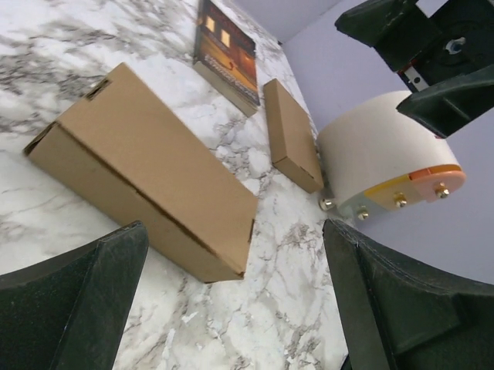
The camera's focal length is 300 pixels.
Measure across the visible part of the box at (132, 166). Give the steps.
True size ≈ 18.0 cm
Opposite edges: (72, 106), (242, 276)
Size in pixels = √((242 - 72)² + (276 - 106)²) = 240 px
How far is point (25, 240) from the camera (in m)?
0.186
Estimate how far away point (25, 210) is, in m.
0.192
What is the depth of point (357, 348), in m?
0.106
